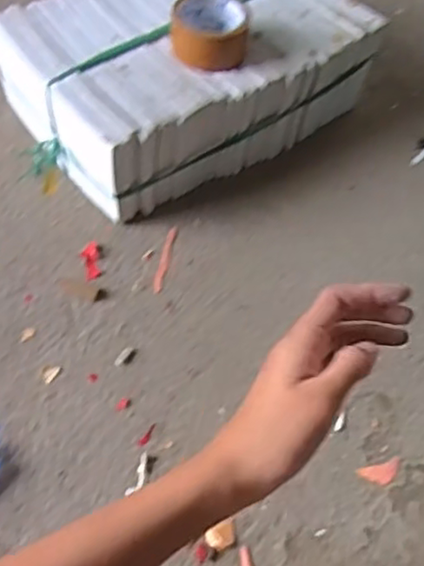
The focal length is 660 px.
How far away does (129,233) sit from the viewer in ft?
2.608

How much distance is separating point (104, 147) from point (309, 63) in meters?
0.287

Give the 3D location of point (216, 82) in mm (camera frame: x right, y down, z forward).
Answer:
(6, -237, 768)

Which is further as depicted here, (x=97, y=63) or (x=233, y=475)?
(x=97, y=63)

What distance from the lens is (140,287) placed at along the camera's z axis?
0.752 metres

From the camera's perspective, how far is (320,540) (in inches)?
24.46

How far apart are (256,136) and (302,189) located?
91 mm

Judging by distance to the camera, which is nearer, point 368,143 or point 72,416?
point 72,416

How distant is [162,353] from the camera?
2.329 ft

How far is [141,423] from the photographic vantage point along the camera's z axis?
66.3cm

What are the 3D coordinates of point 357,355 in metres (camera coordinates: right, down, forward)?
(0.073, 0.036, 0.330)

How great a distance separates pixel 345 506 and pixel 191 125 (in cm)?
43.9

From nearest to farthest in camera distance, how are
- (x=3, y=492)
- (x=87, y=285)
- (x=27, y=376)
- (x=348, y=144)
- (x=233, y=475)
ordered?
(x=233, y=475)
(x=3, y=492)
(x=27, y=376)
(x=87, y=285)
(x=348, y=144)

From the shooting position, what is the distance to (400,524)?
2.092 feet

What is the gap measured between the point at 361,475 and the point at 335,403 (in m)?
0.377

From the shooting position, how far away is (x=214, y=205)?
0.838 meters

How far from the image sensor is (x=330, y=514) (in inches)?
25.01

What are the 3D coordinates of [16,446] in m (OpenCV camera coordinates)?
(-0.190, 0.158, 0.640)

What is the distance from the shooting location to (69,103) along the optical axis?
721mm

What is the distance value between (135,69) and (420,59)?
0.525m

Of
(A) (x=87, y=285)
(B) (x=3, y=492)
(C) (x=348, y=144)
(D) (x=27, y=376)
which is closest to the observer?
(B) (x=3, y=492)

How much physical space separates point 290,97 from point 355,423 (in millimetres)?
403

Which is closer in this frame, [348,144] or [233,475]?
[233,475]
